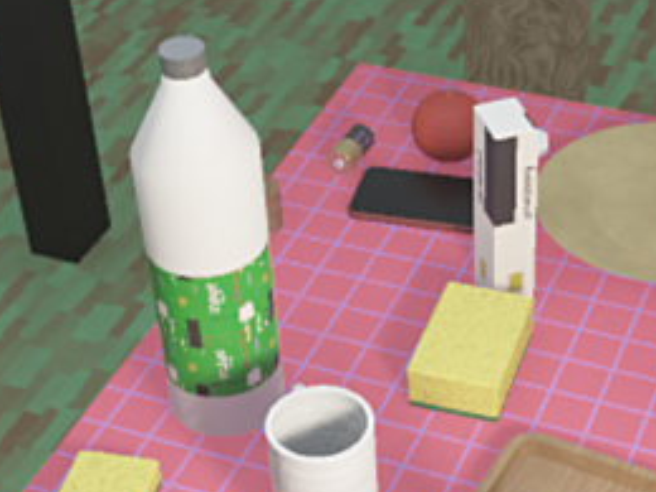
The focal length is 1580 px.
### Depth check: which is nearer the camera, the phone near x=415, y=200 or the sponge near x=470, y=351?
the sponge

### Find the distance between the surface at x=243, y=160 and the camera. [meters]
1.07 metres

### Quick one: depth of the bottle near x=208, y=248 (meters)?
1.09 metres

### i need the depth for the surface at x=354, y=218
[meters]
1.40 metres

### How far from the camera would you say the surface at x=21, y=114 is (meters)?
2.73 metres

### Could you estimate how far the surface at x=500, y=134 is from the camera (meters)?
1.18 metres

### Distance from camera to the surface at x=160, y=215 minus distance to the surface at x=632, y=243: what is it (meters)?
-0.27 metres

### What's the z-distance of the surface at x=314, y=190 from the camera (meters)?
1.44 metres

